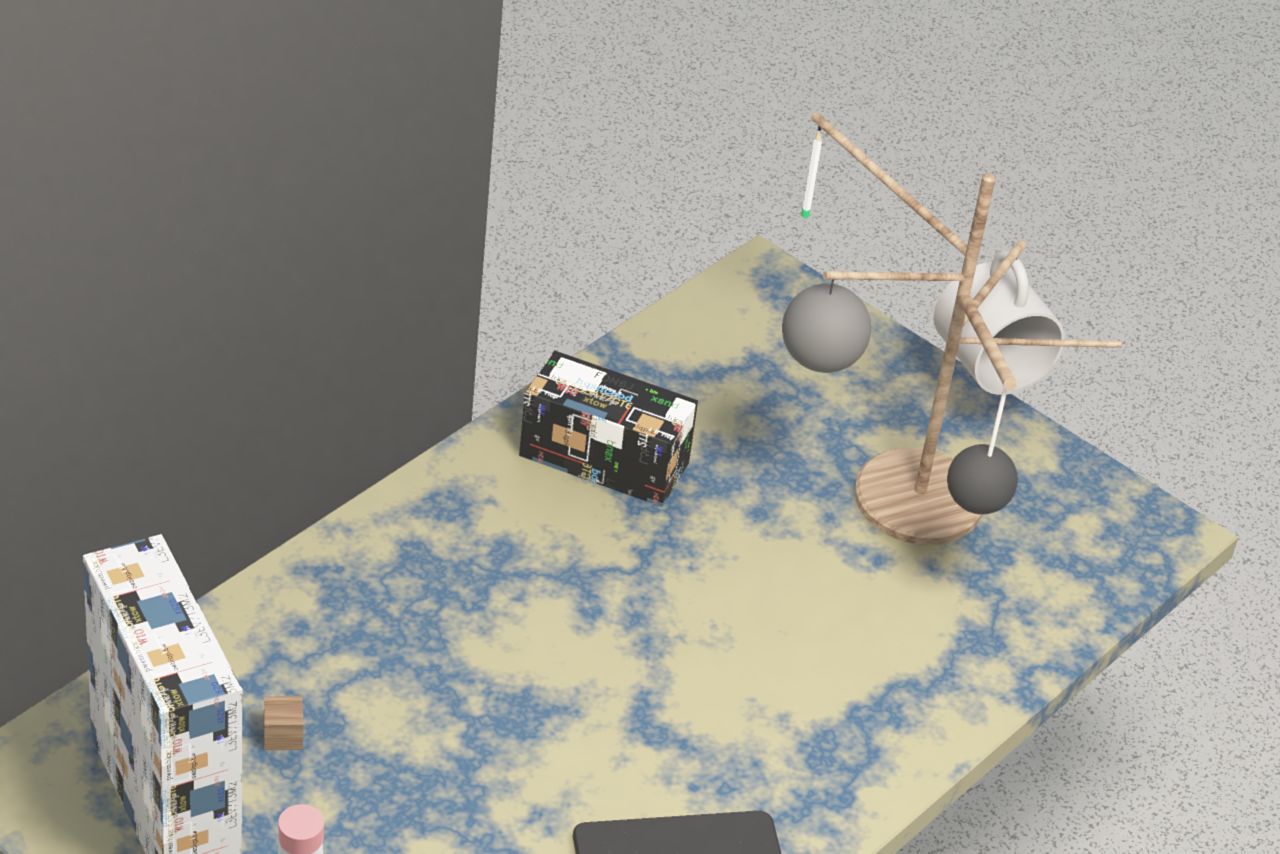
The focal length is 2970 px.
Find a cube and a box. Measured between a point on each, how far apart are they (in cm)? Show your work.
Cube: pixel (283, 723), depth ≈ 231.5 cm
Box: pixel (607, 428), depth ≈ 254.1 cm
Gap in the image plane ≈ 33.9 cm
Depth gap = 254.1 - 231.5 = 22.6 cm
Total distance = √(gap in the image plane² + depth gap²) = √(33.9² + 22.6²) = 40.7 cm
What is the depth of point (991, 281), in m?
2.518
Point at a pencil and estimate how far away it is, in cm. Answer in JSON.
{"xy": [811, 176], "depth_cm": 253.0}
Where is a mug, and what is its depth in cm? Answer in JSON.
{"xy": [1004, 320], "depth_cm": 256.7}
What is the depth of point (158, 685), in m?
2.100
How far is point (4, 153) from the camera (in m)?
2.534
